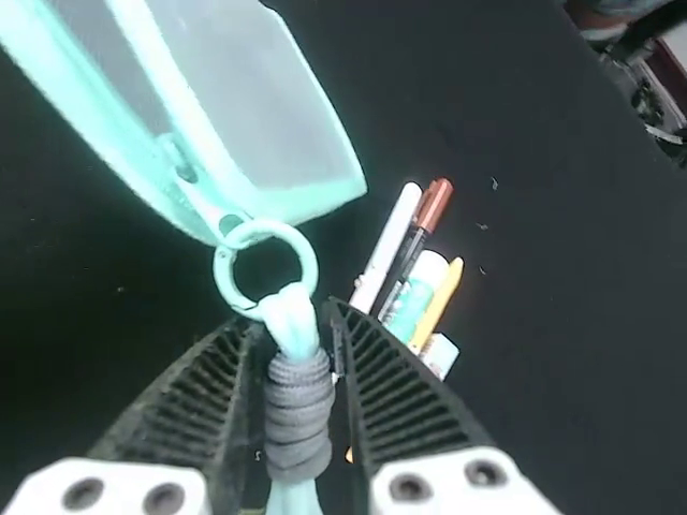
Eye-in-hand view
the surface at x=82, y=248 distance from viewpoint = 256 millimeters
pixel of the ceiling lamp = not in view
stationery pixel = x=413, y=274
